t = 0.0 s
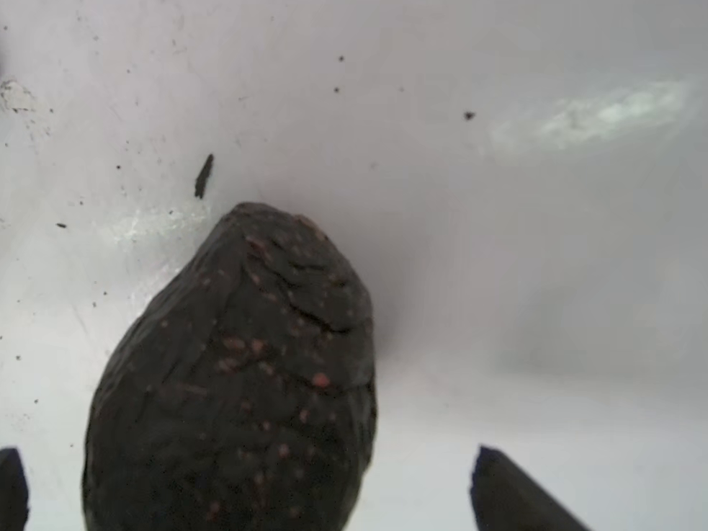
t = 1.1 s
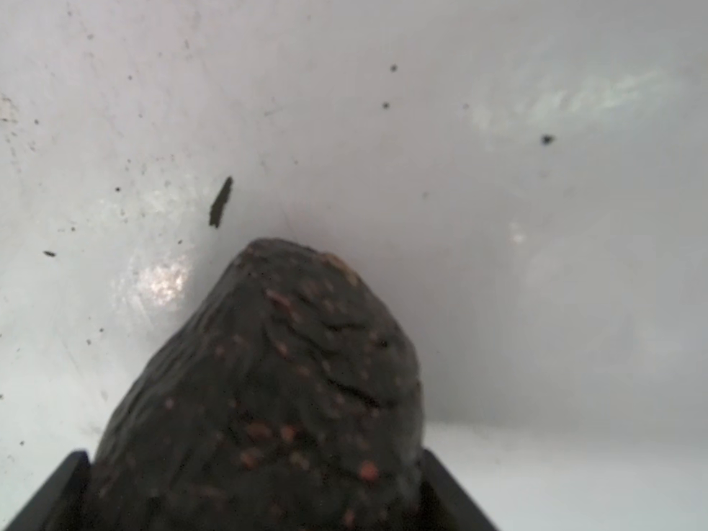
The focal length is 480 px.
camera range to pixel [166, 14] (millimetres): 81
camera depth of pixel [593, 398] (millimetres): 114
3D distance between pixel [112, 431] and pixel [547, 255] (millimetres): 84
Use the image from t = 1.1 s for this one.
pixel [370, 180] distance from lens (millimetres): 95
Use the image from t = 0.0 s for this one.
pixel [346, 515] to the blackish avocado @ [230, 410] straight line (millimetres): 31
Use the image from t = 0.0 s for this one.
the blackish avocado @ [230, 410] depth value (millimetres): 81
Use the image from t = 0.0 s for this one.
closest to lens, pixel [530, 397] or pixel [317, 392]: pixel [317, 392]
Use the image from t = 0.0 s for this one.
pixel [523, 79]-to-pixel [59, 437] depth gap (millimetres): 51
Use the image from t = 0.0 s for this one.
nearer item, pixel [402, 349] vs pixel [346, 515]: pixel [346, 515]
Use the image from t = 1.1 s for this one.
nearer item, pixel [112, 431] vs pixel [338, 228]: pixel [112, 431]
